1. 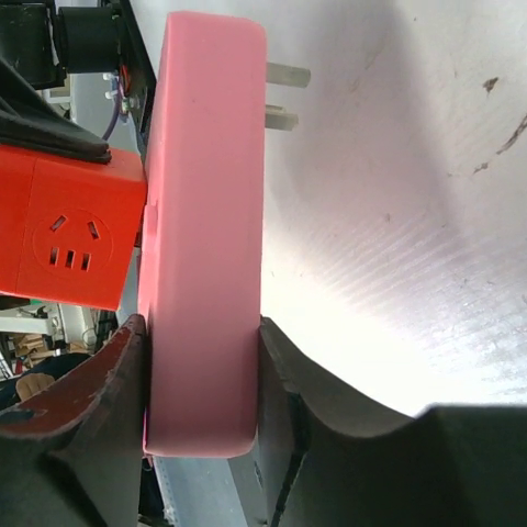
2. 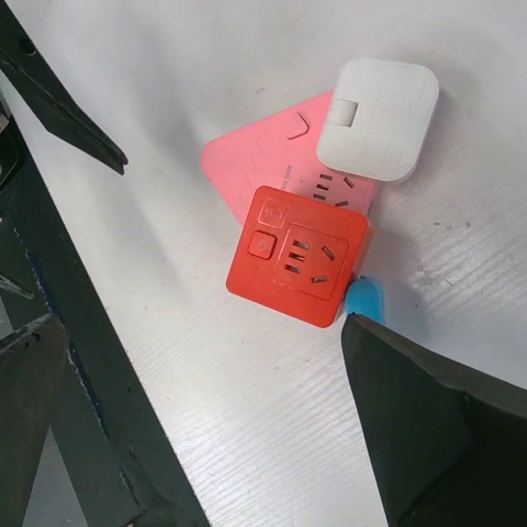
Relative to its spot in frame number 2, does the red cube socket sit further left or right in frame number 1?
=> Left
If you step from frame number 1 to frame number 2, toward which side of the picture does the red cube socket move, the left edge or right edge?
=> Right edge
